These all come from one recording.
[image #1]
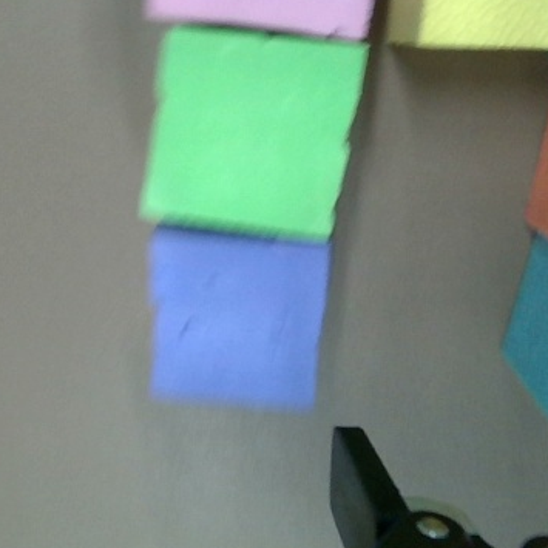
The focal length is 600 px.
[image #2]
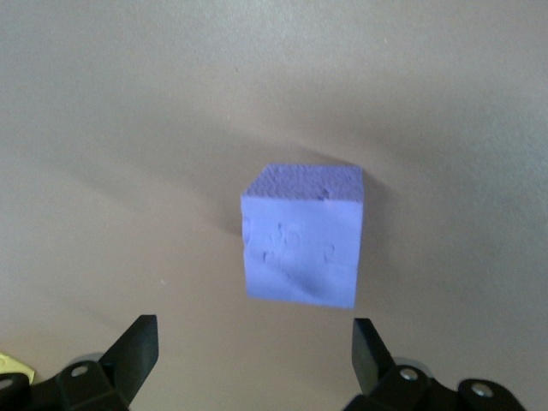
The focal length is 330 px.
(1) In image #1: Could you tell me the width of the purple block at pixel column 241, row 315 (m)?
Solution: around 0.05m
